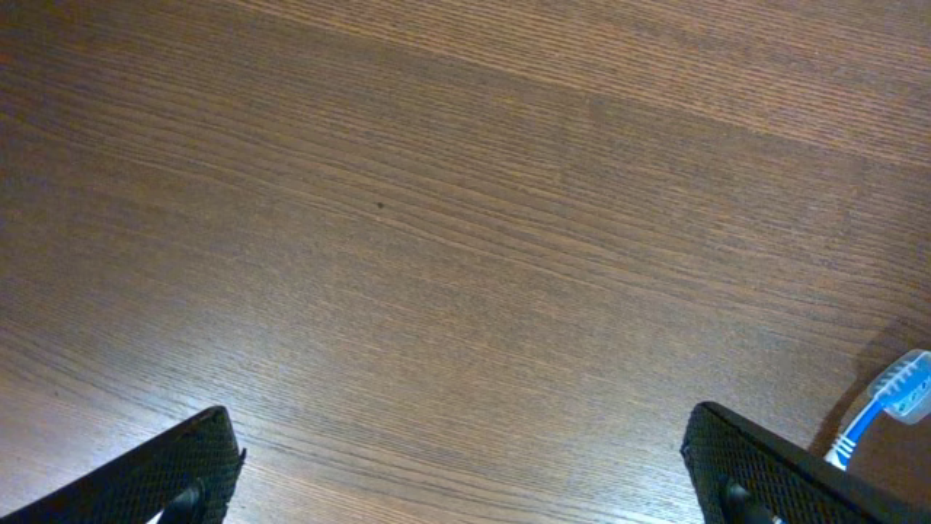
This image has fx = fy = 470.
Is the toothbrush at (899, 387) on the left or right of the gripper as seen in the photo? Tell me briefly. Right for the toothbrush at (899, 387).
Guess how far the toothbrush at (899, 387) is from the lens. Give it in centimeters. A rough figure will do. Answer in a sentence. It's roughly 25 cm from the lens.
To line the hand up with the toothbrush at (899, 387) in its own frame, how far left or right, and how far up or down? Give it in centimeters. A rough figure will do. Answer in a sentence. Go 23 cm to the right and 10 cm down.
